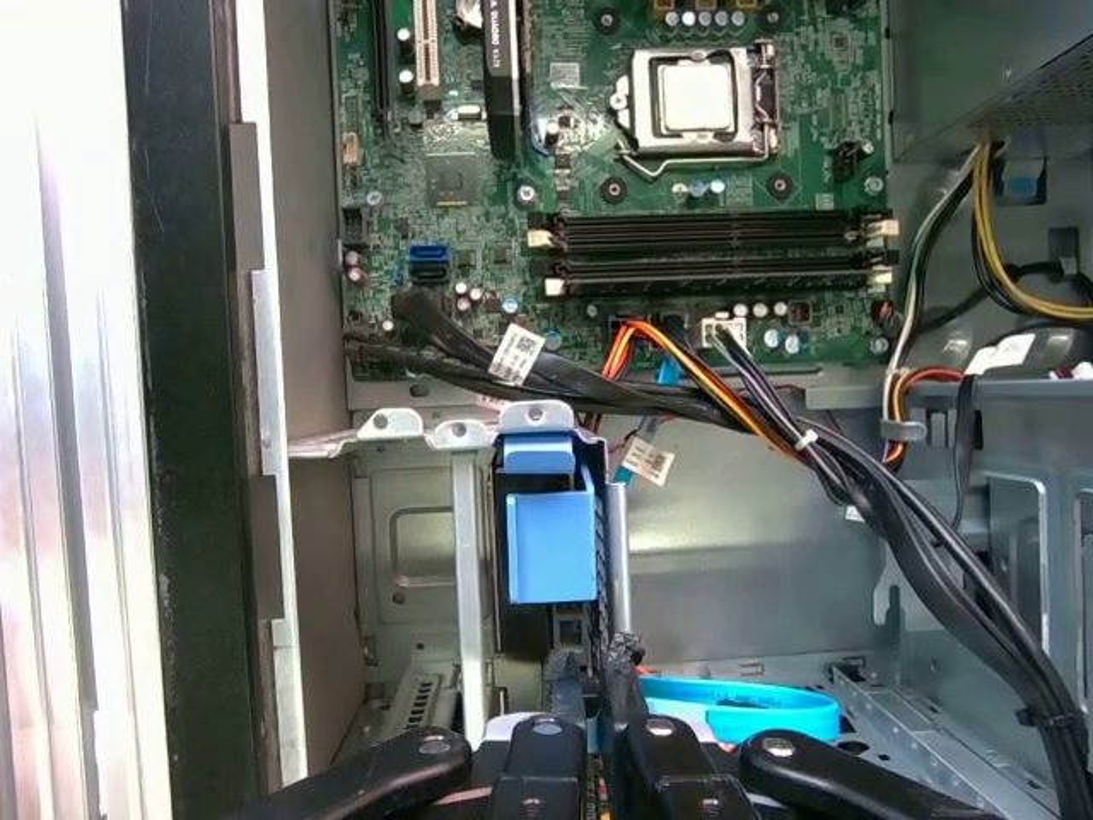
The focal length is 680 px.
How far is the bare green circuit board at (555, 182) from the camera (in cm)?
30.4
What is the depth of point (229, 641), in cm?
14.1
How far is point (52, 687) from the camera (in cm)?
31.1
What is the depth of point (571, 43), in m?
0.298
